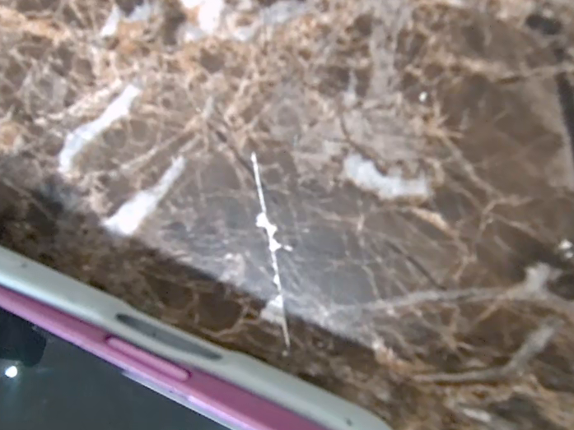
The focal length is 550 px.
Tell me the distance from the viewpoint to the surface at (393,213). I need it in mm. Answer in JSON. Answer: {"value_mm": 96}
How far away from the viewer does the surface at (142,175) sit (mm)? Answer in JSON. Answer: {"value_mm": 112}
dist the surface at (242,205) to the surface at (355,318) (mm)? Answer in JSON. Answer: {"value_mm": 29}
Work out how far the surface at (123,155) is from the camera's viewpoint. I need it in mm. Answer in JSON. Answer: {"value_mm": 113}
Find the distance between the surface at (242,205) and the camera. I need it in mm. Answer in JSON. Answer: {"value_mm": 105}
